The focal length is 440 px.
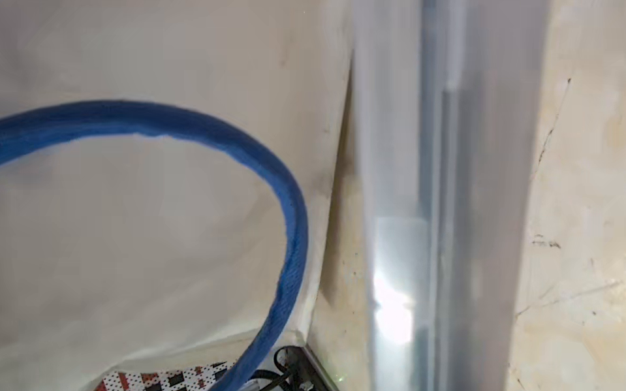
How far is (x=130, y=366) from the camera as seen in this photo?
0.300 meters

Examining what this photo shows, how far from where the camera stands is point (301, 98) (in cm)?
28.9

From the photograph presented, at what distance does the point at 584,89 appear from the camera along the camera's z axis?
0.145 m

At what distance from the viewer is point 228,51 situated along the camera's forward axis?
251mm

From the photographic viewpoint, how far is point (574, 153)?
154 millimetres

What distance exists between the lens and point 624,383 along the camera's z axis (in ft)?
0.496

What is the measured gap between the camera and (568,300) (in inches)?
6.67

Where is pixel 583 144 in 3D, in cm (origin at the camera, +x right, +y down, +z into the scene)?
(10.3, -1.9, 15.0)

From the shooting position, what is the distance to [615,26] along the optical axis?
13.1cm

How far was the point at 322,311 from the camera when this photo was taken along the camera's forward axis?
1.427 ft
